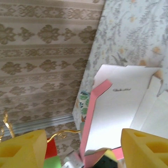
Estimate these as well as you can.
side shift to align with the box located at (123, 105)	0.088 metres right.
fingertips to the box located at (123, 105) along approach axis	0.173 metres.
